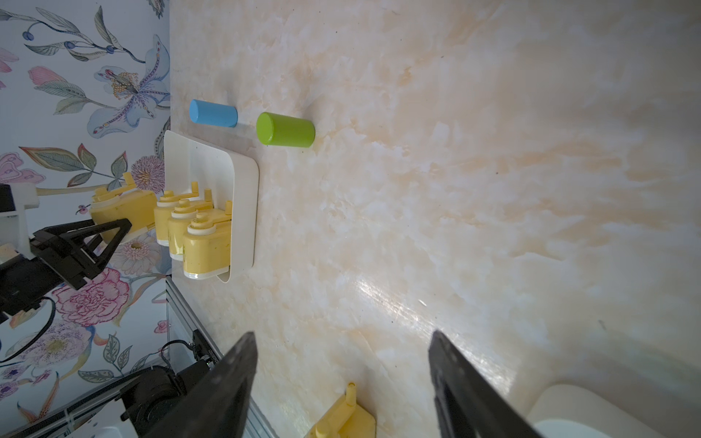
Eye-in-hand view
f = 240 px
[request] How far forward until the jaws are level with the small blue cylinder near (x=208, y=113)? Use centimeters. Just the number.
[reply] 29.8
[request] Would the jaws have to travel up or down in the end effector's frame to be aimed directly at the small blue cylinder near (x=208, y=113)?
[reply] up
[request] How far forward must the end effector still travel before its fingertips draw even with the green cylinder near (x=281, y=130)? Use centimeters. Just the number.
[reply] 18.7
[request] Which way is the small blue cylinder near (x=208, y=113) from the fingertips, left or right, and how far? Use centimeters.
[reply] 19.0 left
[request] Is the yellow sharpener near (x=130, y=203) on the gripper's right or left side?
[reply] left
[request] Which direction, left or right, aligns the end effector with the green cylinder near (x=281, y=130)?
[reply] left
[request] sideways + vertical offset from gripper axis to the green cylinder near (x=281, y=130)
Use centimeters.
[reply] 6.3 left; 4.6 up
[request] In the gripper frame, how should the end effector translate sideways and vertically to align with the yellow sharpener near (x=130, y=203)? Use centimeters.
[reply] 33.9 left; 7.5 down
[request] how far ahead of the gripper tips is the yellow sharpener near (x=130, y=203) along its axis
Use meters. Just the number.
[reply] 0.285
